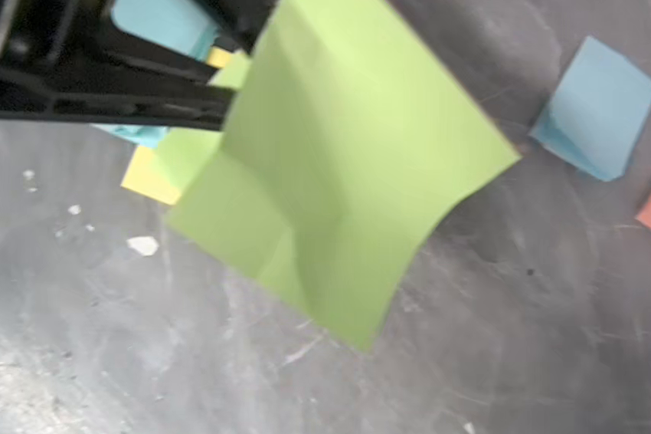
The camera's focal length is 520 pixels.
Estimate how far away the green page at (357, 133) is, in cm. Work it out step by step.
Physical size ≈ 7.0 cm
Edges: (241, 273), (429, 49)
Size in the image = √((429 − 241)² + (273 − 49)²) = 292 px
Distance = focal length × physical size ÷ size in the image = 520 × 7.0 ÷ 292 = 12.5 cm
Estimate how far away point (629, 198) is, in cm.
28.8
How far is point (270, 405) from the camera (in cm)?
23.9
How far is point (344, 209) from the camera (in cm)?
13.9
